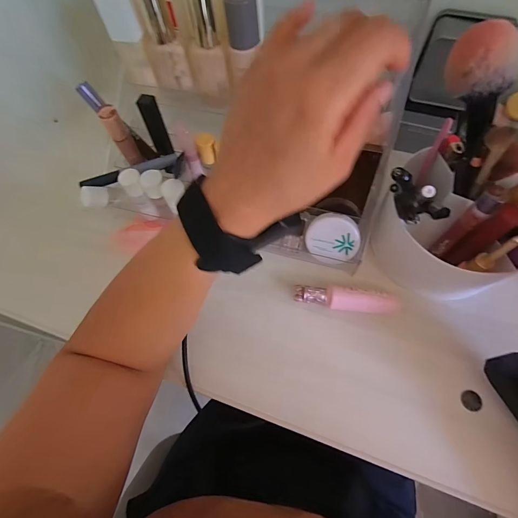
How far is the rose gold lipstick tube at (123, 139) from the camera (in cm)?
33.7
